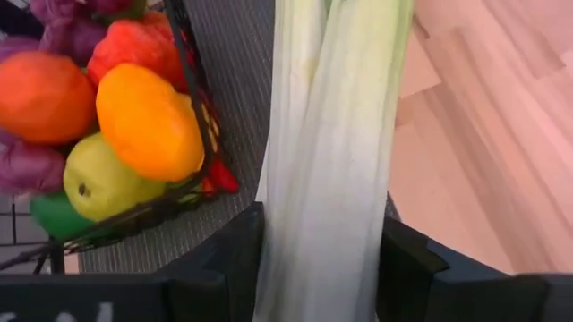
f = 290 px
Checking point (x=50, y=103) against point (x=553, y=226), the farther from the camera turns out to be point (x=553, y=226).
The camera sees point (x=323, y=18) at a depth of 8 centimetres.
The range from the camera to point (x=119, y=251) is 33 centimetres.
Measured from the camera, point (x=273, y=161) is 9 centimetres away.
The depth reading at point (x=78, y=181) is 20 centimetres.
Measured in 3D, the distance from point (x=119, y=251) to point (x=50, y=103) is 19 centimetres.
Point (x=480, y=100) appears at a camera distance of 27 centimetres.
